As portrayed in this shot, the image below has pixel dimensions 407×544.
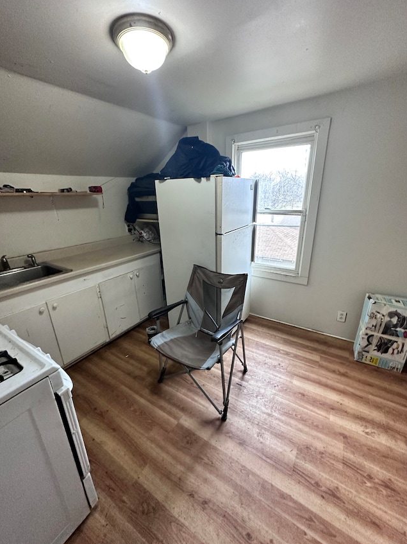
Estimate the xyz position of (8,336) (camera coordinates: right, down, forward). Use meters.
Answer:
(-0.94, 0.31, 1.06)

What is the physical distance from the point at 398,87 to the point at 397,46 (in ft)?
1.65

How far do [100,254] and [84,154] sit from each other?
3.33 feet

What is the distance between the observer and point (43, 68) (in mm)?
1324

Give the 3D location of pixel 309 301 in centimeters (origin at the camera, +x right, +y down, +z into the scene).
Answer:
(114, 32, 236)

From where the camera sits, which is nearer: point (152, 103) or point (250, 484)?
point (250, 484)

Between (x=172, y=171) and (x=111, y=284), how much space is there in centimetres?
124

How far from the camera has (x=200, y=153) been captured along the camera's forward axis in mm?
1930

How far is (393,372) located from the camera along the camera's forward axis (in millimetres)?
1883

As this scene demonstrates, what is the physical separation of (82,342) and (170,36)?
224 cm

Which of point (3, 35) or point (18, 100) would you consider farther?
point (18, 100)

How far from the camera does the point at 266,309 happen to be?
8.72 feet

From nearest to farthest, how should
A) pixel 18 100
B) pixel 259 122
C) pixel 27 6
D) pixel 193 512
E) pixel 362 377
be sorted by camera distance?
pixel 27 6 → pixel 193 512 → pixel 18 100 → pixel 362 377 → pixel 259 122

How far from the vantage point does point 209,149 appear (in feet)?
6.31

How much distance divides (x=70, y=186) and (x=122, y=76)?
137 centimetres

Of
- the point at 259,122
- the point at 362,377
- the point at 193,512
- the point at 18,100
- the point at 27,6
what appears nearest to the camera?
the point at 27,6

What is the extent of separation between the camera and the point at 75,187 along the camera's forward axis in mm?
2424

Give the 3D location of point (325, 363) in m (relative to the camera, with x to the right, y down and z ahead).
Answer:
(1.11, 0.83, 1.98)

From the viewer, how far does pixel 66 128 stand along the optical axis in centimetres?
187

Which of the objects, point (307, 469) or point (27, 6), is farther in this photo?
point (307, 469)

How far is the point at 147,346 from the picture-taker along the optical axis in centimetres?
229

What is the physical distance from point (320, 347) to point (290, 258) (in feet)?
3.11

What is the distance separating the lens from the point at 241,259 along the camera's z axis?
2.21 meters
